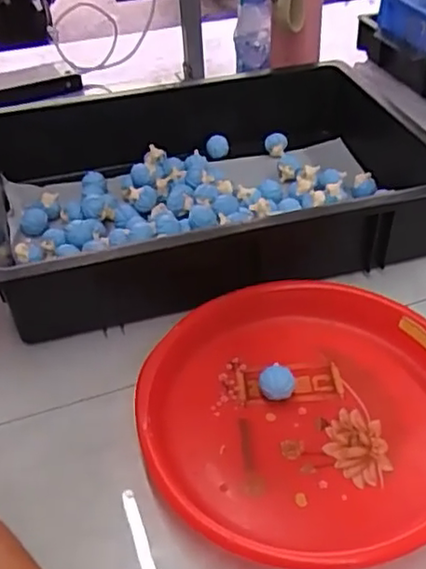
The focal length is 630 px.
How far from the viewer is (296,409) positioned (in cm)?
48.9

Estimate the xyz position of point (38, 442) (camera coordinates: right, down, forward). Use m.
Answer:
(-0.134, 0.121, 0.485)

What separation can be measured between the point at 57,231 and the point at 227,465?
30.0 cm

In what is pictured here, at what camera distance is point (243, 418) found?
1.609 feet

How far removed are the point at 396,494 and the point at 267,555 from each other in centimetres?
10.5

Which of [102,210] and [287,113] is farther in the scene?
[287,113]

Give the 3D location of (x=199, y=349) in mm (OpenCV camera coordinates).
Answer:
(-12, 54, 528)

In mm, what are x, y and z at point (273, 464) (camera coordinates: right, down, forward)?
(44, 130, 454)

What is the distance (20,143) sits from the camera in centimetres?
71.7

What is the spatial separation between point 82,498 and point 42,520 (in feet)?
0.10

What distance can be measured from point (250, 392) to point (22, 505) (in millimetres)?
188

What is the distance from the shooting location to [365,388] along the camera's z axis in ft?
1.68

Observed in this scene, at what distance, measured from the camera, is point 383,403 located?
0.49m

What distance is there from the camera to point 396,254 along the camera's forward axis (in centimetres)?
61.9

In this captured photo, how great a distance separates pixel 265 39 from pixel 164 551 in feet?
2.22

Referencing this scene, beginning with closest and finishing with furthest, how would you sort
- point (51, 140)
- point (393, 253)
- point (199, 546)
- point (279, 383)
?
point (199, 546) → point (279, 383) → point (393, 253) → point (51, 140)

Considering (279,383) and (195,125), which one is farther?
(195,125)

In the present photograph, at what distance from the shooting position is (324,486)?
1.438ft

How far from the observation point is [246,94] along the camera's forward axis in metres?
0.75

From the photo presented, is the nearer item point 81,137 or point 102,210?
point 102,210

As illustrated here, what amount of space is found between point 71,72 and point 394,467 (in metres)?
0.75

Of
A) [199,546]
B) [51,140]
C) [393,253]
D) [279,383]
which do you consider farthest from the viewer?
[51,140]

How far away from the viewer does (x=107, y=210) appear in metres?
0.66
